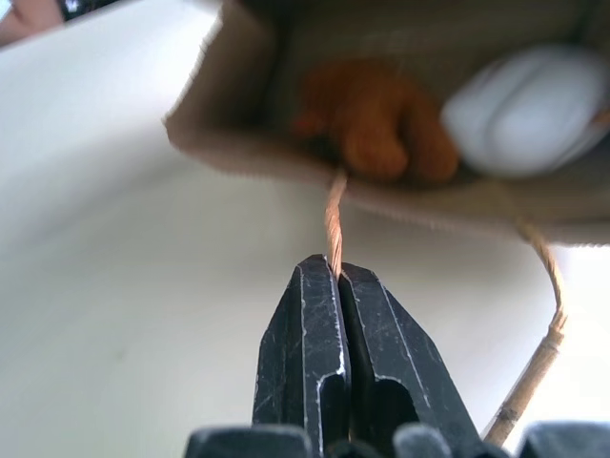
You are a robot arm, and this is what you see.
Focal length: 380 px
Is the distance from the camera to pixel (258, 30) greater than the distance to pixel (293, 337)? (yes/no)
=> yes
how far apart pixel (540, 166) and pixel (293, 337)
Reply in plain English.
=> They're about 5.1 inches apart.
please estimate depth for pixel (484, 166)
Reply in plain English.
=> 6.1 inches.
